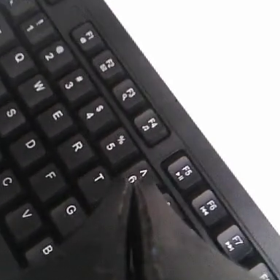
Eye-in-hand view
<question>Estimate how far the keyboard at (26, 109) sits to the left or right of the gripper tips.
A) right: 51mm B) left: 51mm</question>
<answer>B</answer>
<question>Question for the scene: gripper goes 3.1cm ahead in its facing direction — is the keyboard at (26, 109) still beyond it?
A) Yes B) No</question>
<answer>A</answer>
